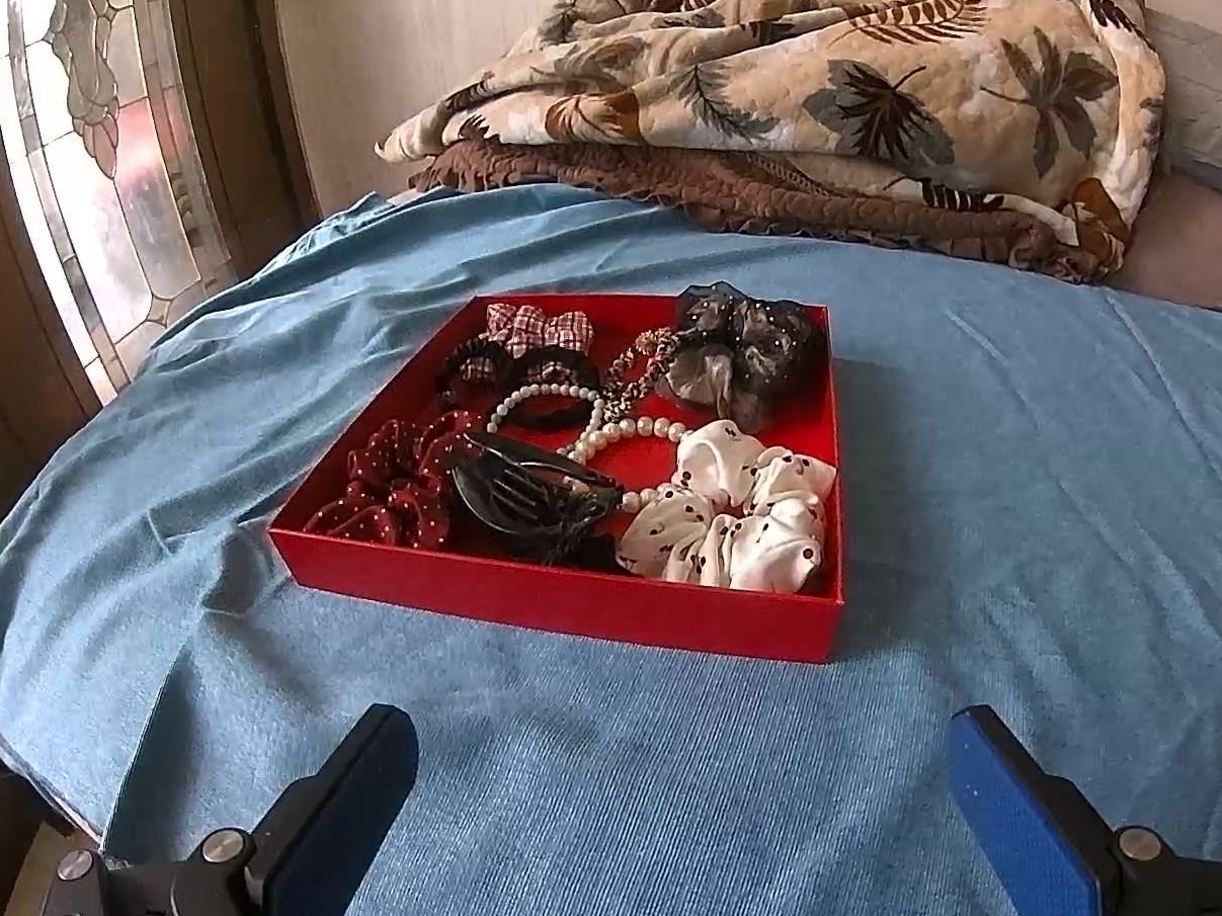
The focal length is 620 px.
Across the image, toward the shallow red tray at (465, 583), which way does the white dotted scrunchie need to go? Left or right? Left
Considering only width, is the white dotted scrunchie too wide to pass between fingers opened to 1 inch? Yes
